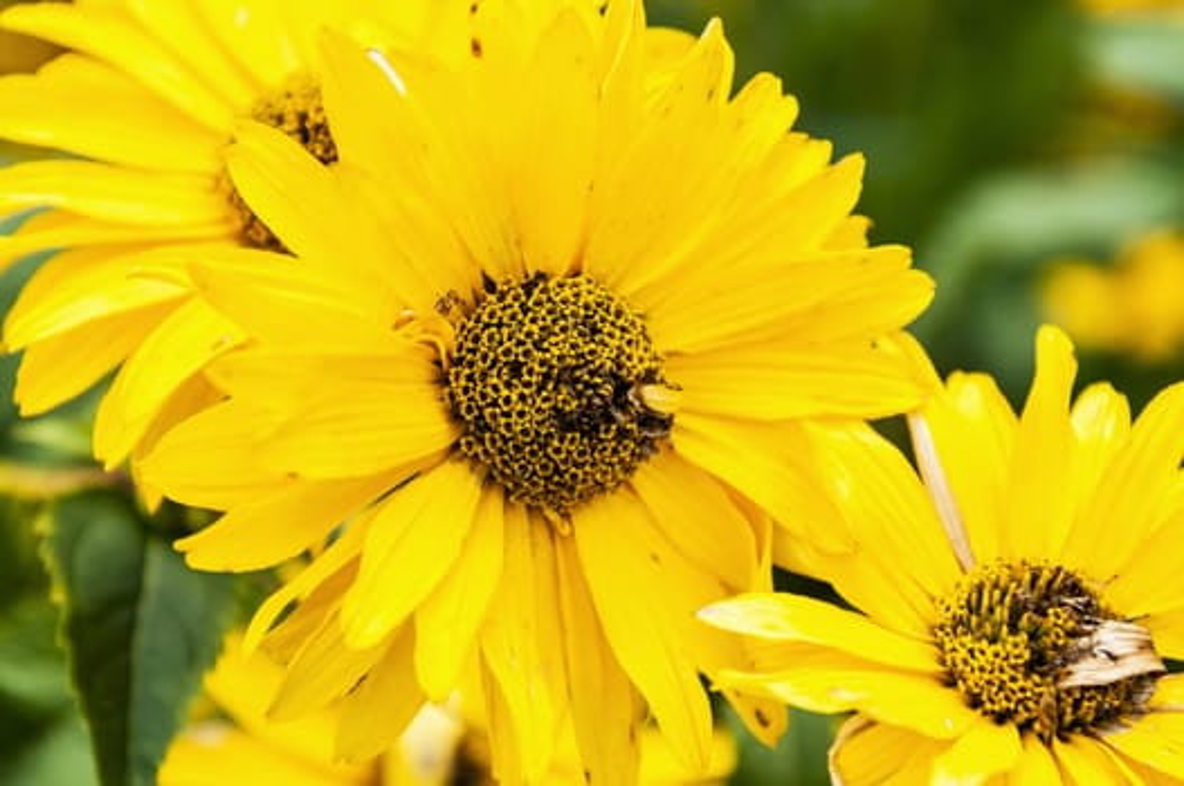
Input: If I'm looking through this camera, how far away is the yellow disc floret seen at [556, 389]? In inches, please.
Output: About 9.1in.
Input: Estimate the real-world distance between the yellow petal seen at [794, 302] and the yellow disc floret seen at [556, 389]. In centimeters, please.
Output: About 1.9cm.
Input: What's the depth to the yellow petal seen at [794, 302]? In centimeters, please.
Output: About 22.7cm.
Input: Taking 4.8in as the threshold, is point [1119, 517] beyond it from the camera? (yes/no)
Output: Yes.
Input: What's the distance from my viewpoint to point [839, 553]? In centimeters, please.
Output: About 22.8cm.
